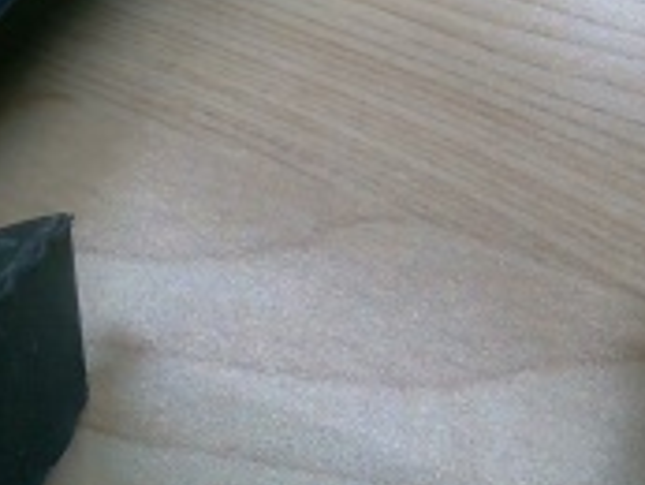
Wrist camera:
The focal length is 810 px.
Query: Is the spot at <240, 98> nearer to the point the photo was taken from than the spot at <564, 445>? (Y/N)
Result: N
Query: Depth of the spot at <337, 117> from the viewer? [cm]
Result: 12.1 cm
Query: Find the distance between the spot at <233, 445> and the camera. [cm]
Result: 9.9 cm
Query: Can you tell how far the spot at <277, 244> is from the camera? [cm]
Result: 11.1 cm
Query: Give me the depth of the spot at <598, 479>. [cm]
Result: 9.6 cm
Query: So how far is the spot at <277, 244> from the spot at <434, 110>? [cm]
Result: 3.2 cm
